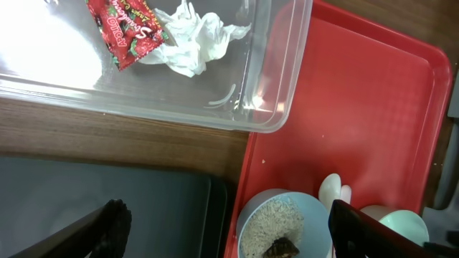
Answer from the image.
[INFO] the red wrapper distance (gripper tips): 20.3 cm
[INFO] the red serving tray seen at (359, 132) distance to camera: 32.9 cm
[INFO] gripper lateral delta to the red serving tray: 18.5 cm right
